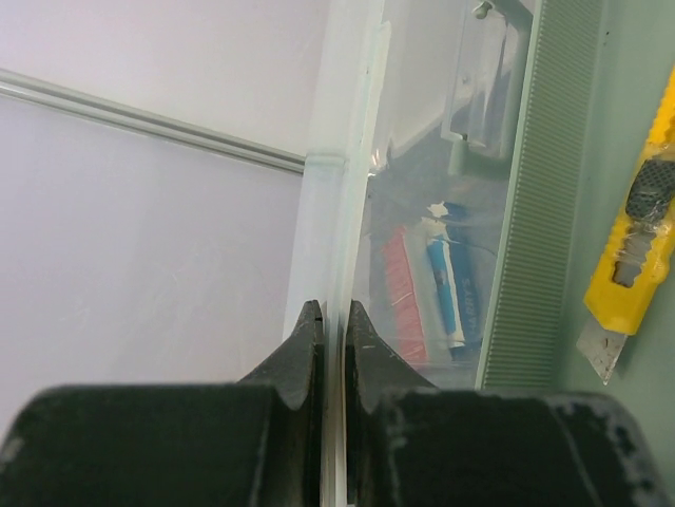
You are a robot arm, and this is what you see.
Operator: how far away is point [266, 194] from the camera in this shot
Robot: 79.6 cm
Operator: If I'm looking through this camera, how far away is point [619, 238]?
Robot: 21.3 cm
Operator: What's the distance from my viewpoint to point [493, 448]?
Robot: 3.1 cm
Operator: which one is more distant point [603, 431] or point [280, 39]
Robot: point [280, 39]
Operator: How far away does point [136, 319] sit from the point where this was shot?
Robot: 64.0 cm
